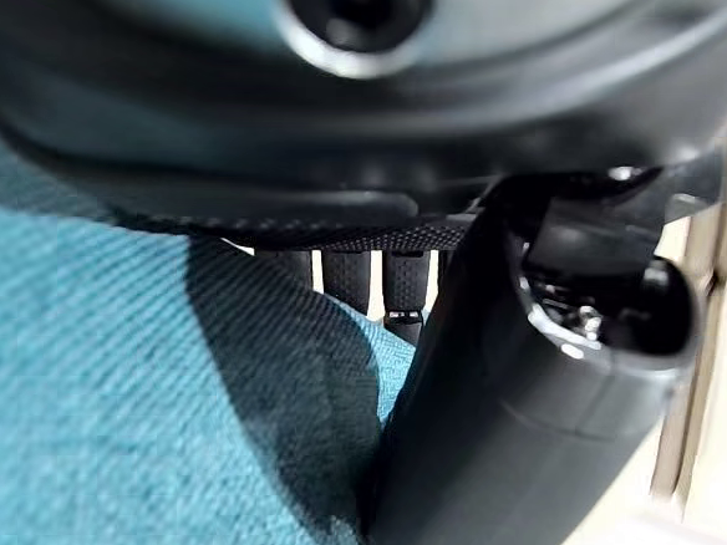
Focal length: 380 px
Query: Does pixel (284, 480) lie farther from the camera than pixel (405, 79)? Reply YES or NO.
Result: YES
Query: I'd like the distance from the camera to pixel (494, 461). Answer in centimetres. Leave out the unit.
Result: 6.6
Query: Distance of pixel (651, 413) from camera < 8 cm? Reply YES or NO.
Result: YES
Query: In this picture, how far from the camera is pixel (447, 454), in centimetres? Leave out the unit.
Result: 7.2
